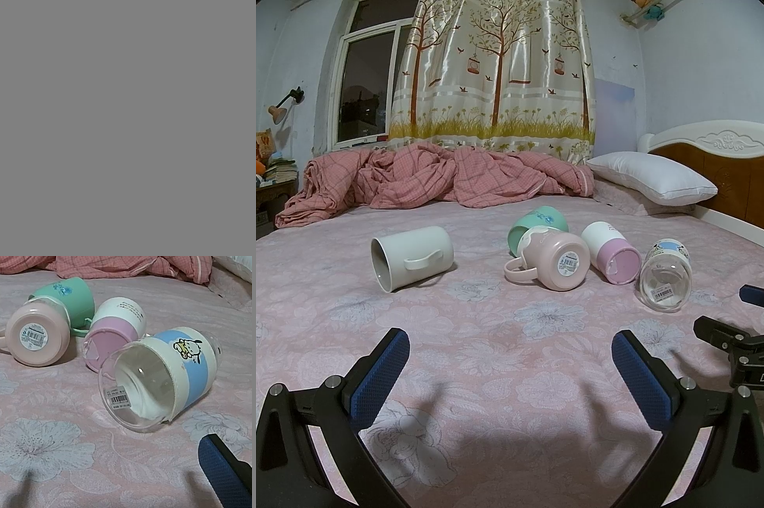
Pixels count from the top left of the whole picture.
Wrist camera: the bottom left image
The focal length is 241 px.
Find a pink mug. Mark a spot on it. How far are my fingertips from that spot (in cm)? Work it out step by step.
Where the fingertips would meet: pixel (101, 431), depth ≈ 12.9 cm
Pink mug: pixel (36, 336), depth ≈ 28.6 cm
Ahead = object depth - fingertip depth = 28.6 - 12.9 = 15.7 cm
Right of the fingertips ≈ -7.7 cm
Down from the fingertips ≈ -7.2 cm
Straight-line distance = sqrt(ahead^2 + right^2 + down^2) = sqrt(15.7^2 + (-7.7)^2 + (-7.2)^2) = 18.9 cm
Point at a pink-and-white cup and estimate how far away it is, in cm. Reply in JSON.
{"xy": [116, 330], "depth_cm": 26.6}
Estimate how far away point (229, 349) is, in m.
0.40
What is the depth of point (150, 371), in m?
0.21
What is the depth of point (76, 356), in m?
0.33
